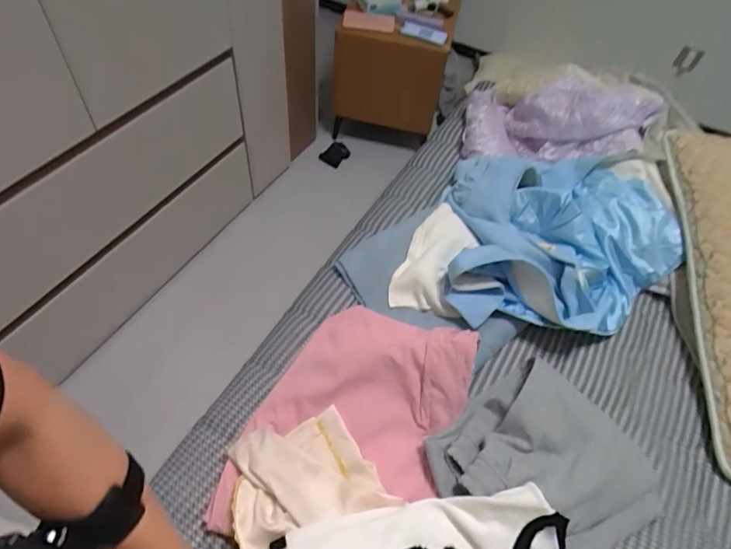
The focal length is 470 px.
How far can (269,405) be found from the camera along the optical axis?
27.96 inches

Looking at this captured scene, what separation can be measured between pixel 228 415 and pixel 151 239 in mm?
1185

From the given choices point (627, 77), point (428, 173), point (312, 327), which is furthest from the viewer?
point (627, 77)

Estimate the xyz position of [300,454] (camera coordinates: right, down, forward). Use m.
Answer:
(-0.092, 0.254, 0.664)

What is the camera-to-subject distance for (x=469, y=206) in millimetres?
982

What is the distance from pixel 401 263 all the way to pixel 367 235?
0.118m

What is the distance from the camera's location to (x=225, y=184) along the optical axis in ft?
5.138

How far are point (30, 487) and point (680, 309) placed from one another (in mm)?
1036

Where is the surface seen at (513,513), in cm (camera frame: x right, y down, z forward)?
(19.2, 31.0, 61.1)

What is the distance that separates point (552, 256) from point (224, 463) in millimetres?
695

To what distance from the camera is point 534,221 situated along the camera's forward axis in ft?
3.142

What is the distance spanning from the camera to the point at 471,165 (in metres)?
1.038

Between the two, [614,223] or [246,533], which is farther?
[614,223]

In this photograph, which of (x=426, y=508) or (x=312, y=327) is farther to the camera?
(x=312, y=327)

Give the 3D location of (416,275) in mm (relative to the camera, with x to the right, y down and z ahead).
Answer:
(94, 2, 865)

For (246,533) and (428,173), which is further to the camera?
(428,173)

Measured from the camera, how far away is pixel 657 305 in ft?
3.082

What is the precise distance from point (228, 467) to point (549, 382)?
512mm

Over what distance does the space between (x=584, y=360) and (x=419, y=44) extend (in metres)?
1.294

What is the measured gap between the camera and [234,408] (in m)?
0.746

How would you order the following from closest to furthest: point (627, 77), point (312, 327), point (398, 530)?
point (398, 530) < point (312, 327) < point (627, 77)

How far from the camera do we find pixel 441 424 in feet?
2.396

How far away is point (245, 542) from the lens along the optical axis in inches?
23.51
